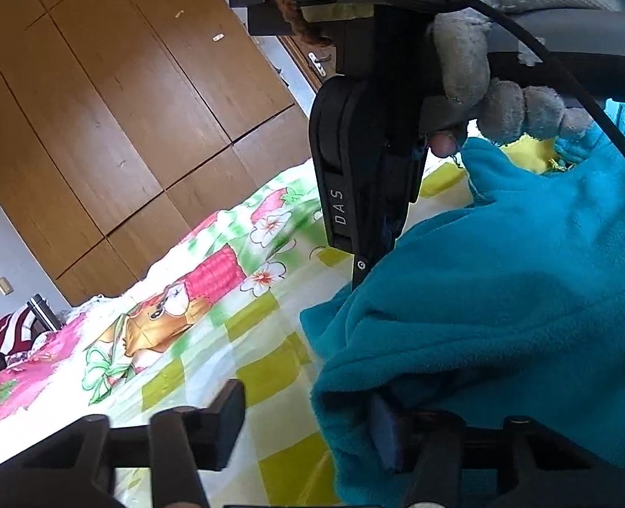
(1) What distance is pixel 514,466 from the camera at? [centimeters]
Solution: 6.8 centimeters
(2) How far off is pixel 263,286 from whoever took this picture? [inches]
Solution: 16.2 inches
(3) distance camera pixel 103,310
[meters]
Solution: 0.954 meters
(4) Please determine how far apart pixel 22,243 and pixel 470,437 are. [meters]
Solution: 2.443 meters
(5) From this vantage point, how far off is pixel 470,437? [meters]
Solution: 0.089 meters
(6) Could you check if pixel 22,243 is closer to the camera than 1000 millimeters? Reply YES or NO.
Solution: NO
